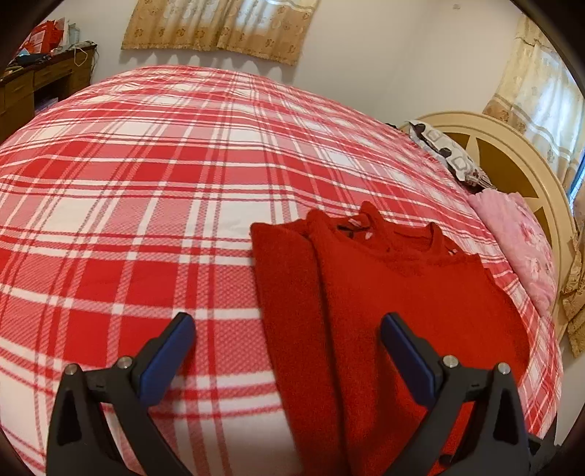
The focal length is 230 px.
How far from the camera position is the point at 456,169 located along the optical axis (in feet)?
2.478

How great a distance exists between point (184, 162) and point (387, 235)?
0.728 feet

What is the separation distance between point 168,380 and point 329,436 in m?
0.085

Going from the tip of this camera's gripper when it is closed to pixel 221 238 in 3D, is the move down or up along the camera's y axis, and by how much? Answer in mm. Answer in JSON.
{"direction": "up", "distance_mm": 42}

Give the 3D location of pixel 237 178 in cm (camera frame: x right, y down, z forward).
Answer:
(-4.8, -6.8, 20.5)

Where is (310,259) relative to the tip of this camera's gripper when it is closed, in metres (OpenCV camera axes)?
(0.015, -0.028, 0.008)

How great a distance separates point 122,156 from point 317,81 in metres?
1.901

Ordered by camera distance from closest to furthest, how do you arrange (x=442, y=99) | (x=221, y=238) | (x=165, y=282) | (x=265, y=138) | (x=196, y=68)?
(x=165, y=282), (x=221, y=238), (x=265, y=138), (x=196, y=68), (x=442, y=99)

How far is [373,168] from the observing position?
0.365m

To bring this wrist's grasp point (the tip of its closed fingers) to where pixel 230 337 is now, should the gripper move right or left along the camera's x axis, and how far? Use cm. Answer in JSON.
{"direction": "left", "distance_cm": 3.0}

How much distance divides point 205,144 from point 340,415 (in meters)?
0.282

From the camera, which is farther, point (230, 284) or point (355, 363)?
point (230, 284)

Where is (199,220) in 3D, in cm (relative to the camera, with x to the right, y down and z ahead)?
(-6.5, -2.2, 15.9)

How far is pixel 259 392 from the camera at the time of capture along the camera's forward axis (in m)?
0.098

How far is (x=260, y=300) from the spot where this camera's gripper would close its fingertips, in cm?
1.7

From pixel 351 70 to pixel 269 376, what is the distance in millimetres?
2137

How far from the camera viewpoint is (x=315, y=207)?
21.4 centimetres

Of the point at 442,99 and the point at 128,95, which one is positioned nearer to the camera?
the point at 128,95

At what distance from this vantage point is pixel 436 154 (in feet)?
2.796

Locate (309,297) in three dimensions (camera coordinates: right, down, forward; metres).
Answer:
(0.013, 0.028, 0.125)

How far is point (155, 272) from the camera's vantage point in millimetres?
120

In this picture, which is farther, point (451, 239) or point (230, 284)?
point (451, 239)

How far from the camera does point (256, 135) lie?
0.944 feet

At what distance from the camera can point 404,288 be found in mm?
169

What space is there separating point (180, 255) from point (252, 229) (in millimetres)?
51

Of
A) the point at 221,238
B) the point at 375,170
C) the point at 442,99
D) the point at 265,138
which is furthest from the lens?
the point at 442,99

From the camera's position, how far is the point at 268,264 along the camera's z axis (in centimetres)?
13.4
